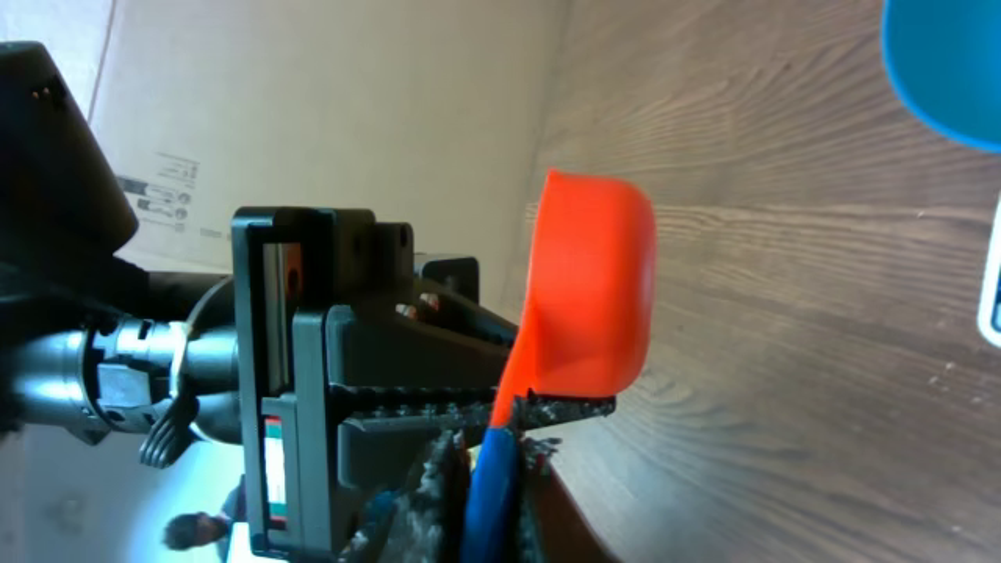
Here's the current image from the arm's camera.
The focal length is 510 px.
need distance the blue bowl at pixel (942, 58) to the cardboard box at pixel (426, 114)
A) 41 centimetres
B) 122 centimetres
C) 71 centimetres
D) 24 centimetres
C
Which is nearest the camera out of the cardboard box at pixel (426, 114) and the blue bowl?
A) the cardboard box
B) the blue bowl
B
